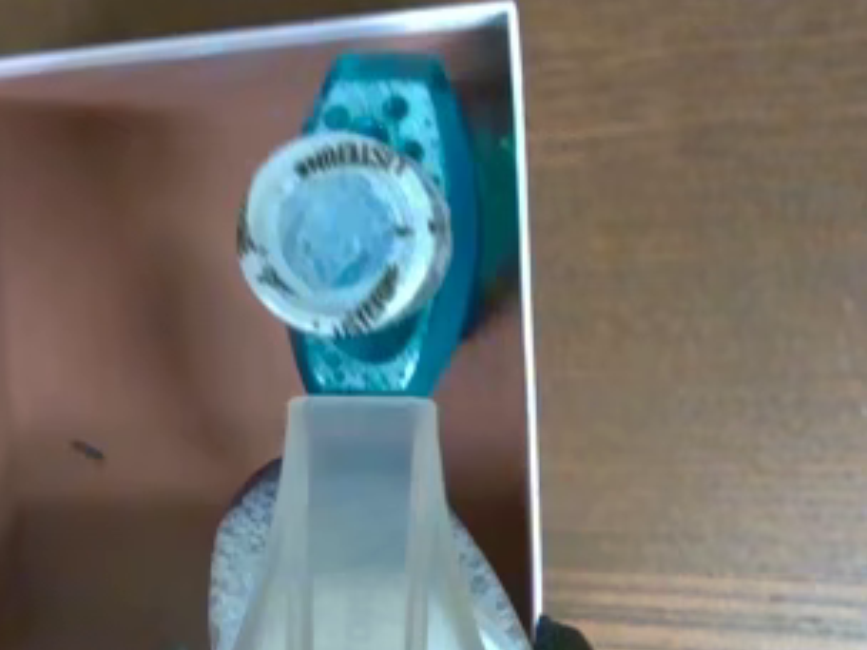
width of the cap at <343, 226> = 33 millimetres
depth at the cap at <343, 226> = 141 millimetres
